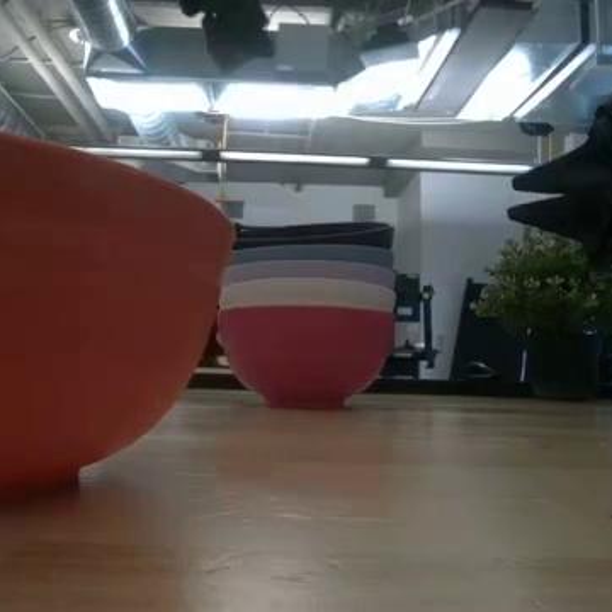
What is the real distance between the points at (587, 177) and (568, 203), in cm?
6.3
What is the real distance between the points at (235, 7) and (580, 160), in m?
0.295
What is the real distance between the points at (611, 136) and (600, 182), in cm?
3.4
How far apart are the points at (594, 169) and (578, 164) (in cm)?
1.2
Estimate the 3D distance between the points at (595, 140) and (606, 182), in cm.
4.1
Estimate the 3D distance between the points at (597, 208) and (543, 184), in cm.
7.8
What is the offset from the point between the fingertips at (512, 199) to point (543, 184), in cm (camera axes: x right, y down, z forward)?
1.1, -0.6, -3.1
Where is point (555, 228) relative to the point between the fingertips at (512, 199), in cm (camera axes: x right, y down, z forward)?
3.7, 2.4, 0.3
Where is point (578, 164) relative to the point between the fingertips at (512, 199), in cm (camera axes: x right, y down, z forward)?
3.7, -2.1, -3.4
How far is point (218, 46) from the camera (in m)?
0.503
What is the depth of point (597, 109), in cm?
47.5
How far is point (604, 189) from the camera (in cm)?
41.8
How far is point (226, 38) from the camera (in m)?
0.481
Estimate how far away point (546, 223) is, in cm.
46.9
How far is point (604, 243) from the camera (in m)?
0.508
